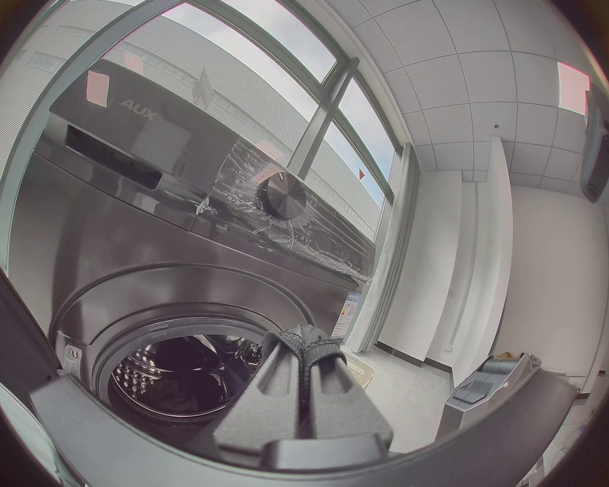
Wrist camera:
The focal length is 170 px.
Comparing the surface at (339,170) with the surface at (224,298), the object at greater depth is the surface at (339,170).
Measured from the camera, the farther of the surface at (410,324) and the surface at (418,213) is the surface at (418,213).
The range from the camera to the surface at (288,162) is 1.1 metres.
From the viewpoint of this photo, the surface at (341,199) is 1.6 metres away.
